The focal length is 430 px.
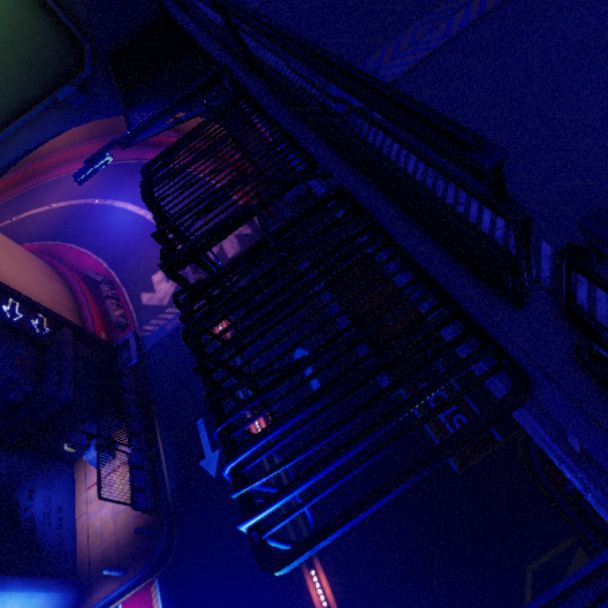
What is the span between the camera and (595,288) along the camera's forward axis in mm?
2654

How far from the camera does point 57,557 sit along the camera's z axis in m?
18.8

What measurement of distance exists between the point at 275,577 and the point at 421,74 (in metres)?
16.3

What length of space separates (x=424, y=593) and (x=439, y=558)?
104 centimetres

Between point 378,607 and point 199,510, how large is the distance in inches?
312

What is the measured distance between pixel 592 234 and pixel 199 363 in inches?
136

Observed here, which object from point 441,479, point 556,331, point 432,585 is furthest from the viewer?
point 441,479

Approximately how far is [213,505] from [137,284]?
1586 centimetres

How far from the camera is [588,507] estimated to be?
11.3m

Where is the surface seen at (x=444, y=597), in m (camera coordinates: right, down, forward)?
(4.14, 8.53, 13.01)

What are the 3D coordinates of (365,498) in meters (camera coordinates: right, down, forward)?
(0.41, 1.26, 2.90)

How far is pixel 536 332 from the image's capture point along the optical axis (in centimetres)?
255

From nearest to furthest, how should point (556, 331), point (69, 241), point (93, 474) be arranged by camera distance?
1. point (556, 331)
2. point (93, 474)
3. point (69, 241)

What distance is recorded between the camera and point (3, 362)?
1827cm

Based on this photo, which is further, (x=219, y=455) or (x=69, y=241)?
(x=69, y=241)

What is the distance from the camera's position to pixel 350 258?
3.95m

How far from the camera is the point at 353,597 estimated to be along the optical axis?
1411cm

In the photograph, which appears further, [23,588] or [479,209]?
[23,588]

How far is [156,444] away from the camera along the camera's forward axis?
68.4 feet

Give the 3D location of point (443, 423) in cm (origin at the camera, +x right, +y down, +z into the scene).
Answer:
(498, 417, 1540)

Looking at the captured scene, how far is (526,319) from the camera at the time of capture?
8.57 feet

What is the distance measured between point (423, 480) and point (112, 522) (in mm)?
13630

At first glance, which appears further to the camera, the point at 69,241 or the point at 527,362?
the point at 69,241
